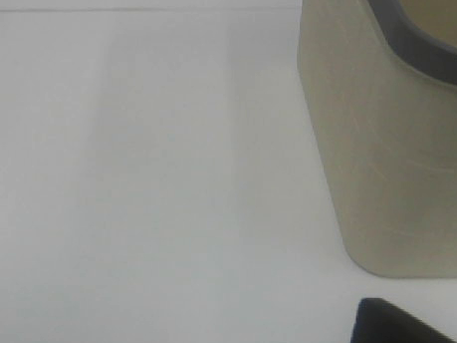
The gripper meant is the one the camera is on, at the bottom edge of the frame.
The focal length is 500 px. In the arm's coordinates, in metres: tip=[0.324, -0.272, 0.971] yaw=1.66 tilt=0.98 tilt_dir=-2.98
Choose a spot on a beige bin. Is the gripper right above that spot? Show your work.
Beige bin: at (388, 59)
Where the gripper would land: below the picture
Offset right in the picture ≈ 0.127 m
Offset up in the picture ≈ 0.190 m
Picture right, in the arm's axes = (cos(yaw), sin(yaw)) = (cos(1.66), sin(1.66)) = (-0.089, 0.996)
Picture up, in the arm's axes = (-sin(yaw), cos(yaw)) = (-0.996, -0.089)
Move = offset right × picture right + offset up × picture up = 0.127 × (-0.089, 0.996) + 0.190 × (-0.996, -0.089) = (-0.201, 0.110) m
New position = tip + move = (0.324, -0.272) + (-0.201, 0.110) = (0.123, -0.162) m
Distance to move = √((-0.201)² + 0.110²) = 0.229 m
Lined up (within 0.02 m)? 0.229 ≥ 0.02, so no
